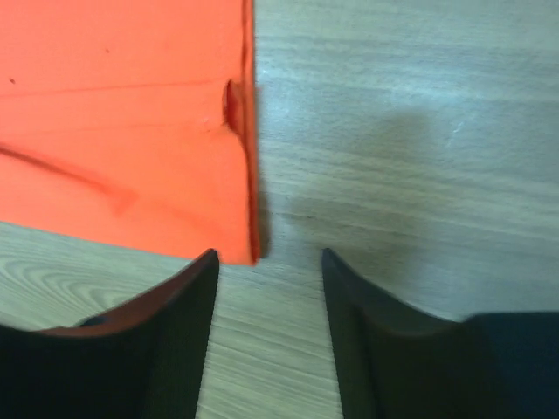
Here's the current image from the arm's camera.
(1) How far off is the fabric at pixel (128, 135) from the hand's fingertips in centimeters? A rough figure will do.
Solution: 12
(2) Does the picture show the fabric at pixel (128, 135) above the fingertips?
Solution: yes
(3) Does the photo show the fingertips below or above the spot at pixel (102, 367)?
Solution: above
